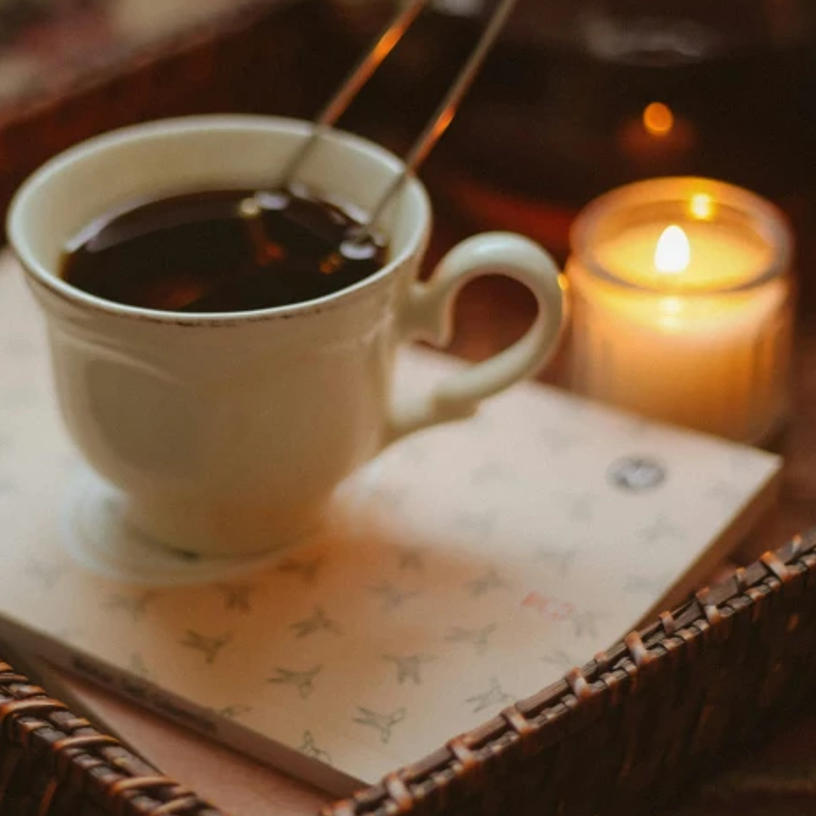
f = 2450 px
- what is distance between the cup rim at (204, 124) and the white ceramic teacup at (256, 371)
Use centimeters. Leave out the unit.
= 8.4
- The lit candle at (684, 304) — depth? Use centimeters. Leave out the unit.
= 57.5
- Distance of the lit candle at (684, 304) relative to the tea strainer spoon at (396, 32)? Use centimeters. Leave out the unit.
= 9.5
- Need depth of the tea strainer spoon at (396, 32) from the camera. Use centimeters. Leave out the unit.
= 54.9
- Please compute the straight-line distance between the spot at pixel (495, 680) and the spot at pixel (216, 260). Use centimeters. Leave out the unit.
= 10.5
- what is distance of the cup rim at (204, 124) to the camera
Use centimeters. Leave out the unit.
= 54.8
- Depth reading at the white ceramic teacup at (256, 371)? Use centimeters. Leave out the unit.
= 48.4
